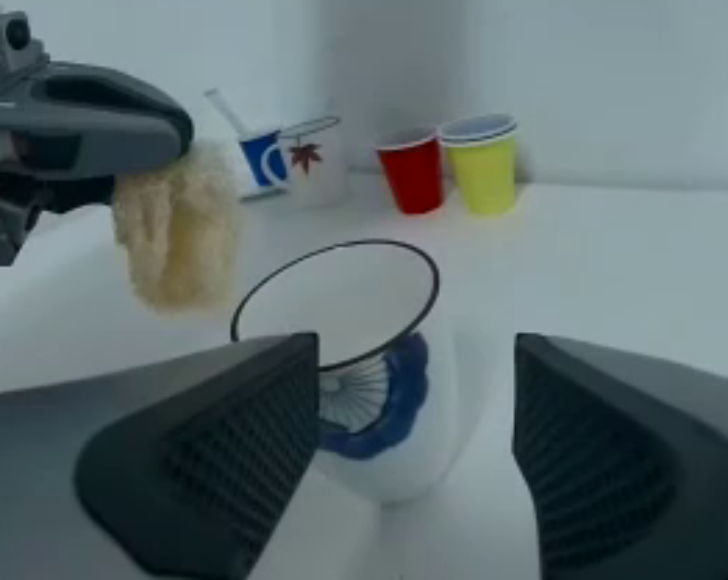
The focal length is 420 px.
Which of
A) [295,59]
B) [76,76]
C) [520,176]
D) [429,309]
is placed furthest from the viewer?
[295,59]

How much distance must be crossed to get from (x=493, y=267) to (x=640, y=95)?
0.205m

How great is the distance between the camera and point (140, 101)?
206 millimetres

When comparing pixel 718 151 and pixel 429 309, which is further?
pixel 718 151

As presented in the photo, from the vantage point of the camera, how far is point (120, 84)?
0.208 meters

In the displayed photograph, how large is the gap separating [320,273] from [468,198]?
0.804 ft

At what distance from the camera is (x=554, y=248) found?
309mm

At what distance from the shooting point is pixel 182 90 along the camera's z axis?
2.872ft

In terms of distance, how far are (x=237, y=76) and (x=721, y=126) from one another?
739 millimetres

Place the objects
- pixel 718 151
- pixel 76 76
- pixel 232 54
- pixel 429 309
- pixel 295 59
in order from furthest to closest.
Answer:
1. pixel 232 54
2. pixel 295 59
3. pixel 718 151
4. pixel 76 76
5. pixel 429 309

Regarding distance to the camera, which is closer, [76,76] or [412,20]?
[76,76]

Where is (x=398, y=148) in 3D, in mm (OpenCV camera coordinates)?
(32, -134, 386)

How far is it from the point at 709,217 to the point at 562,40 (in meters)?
0.204

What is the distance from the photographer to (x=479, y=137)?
336 millimetres

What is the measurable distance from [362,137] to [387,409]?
480 mm

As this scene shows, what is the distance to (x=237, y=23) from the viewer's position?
606mm

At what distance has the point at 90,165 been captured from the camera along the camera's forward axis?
0.611 ft

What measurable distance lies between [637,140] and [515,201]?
0.132m

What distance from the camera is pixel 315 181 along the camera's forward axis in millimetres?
478

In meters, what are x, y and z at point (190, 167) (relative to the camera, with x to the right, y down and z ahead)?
(-0.093, -0.060, 0.211)

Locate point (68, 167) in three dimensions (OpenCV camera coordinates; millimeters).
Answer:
(-147, -49, 184)

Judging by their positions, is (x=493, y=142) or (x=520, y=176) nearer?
(x=493, y=142)

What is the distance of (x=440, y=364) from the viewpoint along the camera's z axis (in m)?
0.149
